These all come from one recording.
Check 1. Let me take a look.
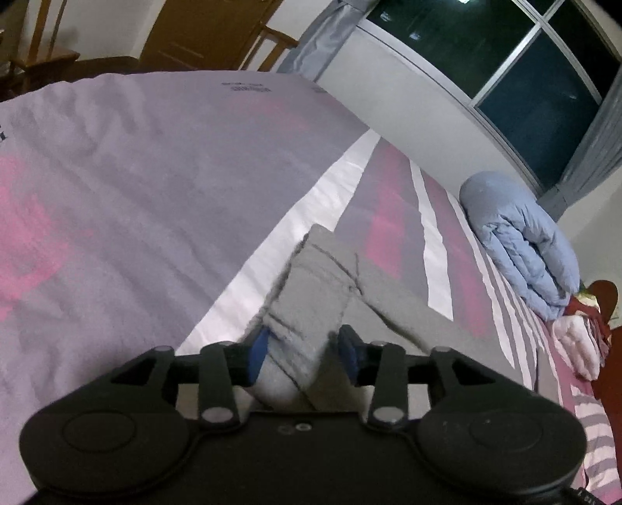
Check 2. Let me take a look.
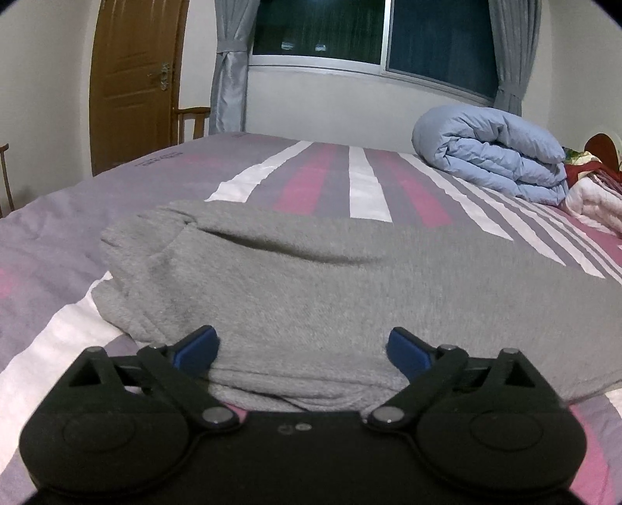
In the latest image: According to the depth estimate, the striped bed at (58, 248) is 23 centimeters from the camera.
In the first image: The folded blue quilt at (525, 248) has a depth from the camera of 76 centimeters.
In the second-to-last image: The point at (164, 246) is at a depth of 18 centimeters.
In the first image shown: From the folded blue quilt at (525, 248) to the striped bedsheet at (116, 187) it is 105 centimeters.
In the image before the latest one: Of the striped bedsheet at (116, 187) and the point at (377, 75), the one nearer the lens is the striped bedsheet at (116, 187).
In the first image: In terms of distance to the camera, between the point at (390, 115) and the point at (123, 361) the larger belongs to the point at (390, 115).
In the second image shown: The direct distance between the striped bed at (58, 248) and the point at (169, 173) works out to 31 centimeters.
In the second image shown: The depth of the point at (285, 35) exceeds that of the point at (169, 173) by 87 centimeters.
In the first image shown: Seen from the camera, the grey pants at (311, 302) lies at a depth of 19 centimeters.
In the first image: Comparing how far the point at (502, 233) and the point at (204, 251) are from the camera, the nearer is the point at (204, 251).
